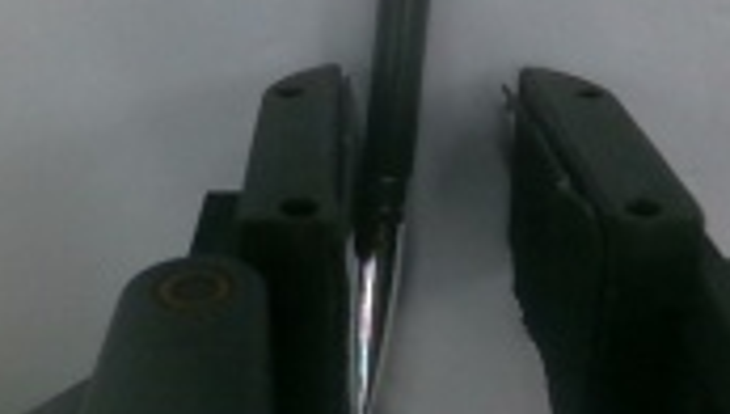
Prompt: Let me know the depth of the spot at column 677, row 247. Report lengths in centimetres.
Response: ~6.9 centimetres

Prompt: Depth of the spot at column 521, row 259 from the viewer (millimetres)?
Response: ~91 millimetres

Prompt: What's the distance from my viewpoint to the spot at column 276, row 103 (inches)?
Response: ~3.4 inches

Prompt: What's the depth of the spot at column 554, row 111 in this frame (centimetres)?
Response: ~8.4 centimetres

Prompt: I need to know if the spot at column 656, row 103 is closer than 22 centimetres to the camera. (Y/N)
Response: Y

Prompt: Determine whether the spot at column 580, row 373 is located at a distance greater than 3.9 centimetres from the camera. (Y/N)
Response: Y

